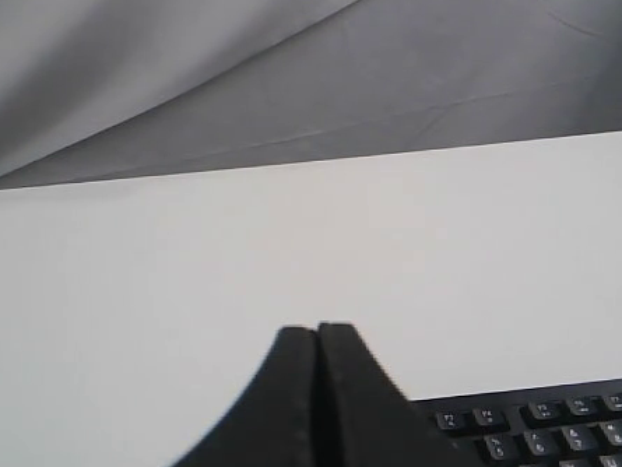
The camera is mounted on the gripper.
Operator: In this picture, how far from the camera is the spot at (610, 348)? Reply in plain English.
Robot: The range from the camera to the spot at (610, 348) is 41.4 cm.
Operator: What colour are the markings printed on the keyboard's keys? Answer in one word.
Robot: White
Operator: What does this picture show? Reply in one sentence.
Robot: It shows a mostly bare white surface with part of a black keyboard at the lower right, a dark gripper at the bottom and grey fabric behind.
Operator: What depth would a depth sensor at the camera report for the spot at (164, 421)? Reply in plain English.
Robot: The spot at (164, 421) is at a depth of 38.3 cm.
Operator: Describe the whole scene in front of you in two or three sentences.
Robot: A plain white tabletop fills most of the view, with grey, loosely draped fabric beyond its far edge. Your dark gripper reaches in from the bottom, and the corner of a black keyboard is visible to its right. The rest of the tabletop in view is empty.
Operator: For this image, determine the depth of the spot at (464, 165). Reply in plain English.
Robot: The distance from the camera to the spot at (464, 165) is 60.9 cm.
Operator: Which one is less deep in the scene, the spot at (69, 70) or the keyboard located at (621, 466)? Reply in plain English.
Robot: Comparing the spot at (69, 70) and the keyboard located at (621, 466), the smaller distance from the camera belongs to the keyboard located at (621, 466).
